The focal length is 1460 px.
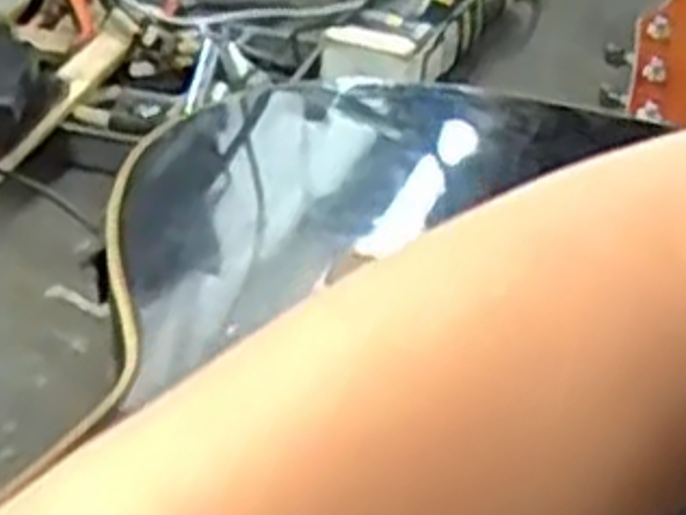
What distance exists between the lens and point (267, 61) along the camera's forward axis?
3.136 feet

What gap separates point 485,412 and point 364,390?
0.03m

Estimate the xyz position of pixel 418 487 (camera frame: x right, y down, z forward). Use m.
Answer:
(0.018, 0.053, 0.337)

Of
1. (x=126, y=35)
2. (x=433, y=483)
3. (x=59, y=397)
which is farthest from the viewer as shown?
(x=126, y=35)

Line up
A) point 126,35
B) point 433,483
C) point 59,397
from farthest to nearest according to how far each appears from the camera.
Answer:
point 126,35 > point 59,397 > point 433,483

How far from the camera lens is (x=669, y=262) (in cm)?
34.1

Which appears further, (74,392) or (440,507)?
(74,392)

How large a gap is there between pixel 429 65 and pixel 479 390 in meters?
0.61

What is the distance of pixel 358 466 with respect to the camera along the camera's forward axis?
1.085 feet

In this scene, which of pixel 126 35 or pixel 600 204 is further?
pixel 126 35

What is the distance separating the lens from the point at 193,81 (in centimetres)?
91.1

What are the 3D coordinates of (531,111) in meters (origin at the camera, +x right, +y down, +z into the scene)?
(0.094, -0.073, 0.724)

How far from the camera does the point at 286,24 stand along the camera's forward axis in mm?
1027

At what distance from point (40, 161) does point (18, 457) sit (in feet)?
0.81

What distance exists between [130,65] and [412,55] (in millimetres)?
177

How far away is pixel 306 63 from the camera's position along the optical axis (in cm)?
95.2

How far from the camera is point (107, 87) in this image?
0.90m

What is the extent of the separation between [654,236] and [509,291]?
0.126 feet

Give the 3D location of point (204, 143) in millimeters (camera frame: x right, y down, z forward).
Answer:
(-66, -54, 697)

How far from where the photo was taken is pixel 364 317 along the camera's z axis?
34.5 cm

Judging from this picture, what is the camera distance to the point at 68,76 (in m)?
0.87

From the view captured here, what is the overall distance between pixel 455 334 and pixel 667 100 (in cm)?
57.9
